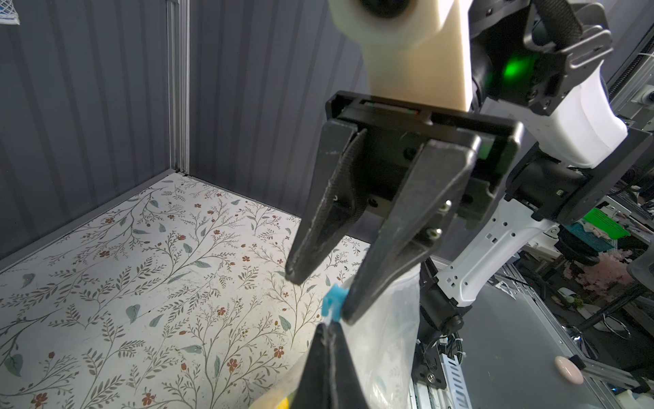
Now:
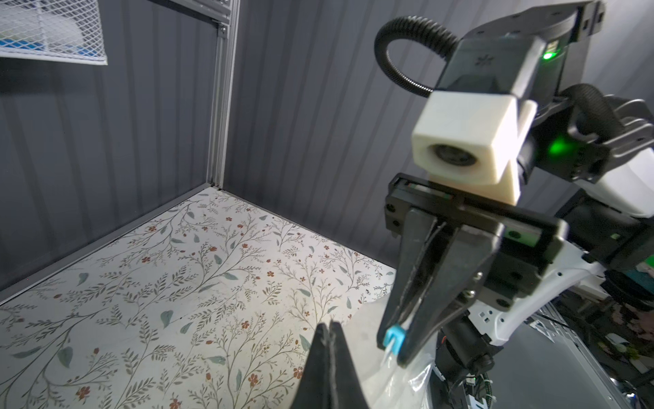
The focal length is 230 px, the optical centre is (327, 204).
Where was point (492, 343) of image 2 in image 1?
[458, 305]
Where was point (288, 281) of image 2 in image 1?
[265, 264]
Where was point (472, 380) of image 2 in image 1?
[445, 340]
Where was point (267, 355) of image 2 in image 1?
[246, 339]
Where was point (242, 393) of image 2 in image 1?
[221, 378]
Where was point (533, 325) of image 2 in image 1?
[498, 286]
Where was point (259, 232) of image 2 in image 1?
[232, 218]
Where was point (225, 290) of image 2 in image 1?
[197, 279]
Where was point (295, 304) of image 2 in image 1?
[273, 287]
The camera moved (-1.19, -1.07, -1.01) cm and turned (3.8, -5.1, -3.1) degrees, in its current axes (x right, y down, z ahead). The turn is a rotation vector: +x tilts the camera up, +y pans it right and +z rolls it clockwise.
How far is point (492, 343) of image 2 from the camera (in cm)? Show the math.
Same point in image 1: (458, 305)
Lens distortion: small, but non-square pixels can throw off triangulation
Depth by eye: about 38.7 cm
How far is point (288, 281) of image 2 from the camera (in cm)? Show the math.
Same point in image 1: (265, 264)
Lens distortion: small
With the camera's turn undone = (265, 264) rotated by (-3.8, 5.1, 3.1) degrees = (282, 276)
Parallax in x = 282 - 288 = -6 px, too small to triangulate
Depth by eye: about 54.8 cm
